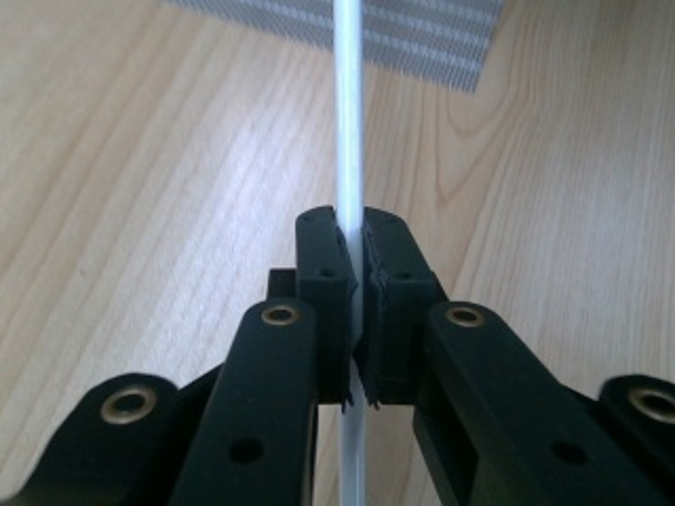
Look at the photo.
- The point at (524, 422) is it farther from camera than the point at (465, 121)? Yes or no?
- no
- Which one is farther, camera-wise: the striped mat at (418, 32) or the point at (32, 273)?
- the striped mat at (418, 32)
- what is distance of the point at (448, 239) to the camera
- approx. 15.5 cm
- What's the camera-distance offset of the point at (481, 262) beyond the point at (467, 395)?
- approx. 9.0 cm
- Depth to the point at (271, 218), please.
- approx. 15.5 cm
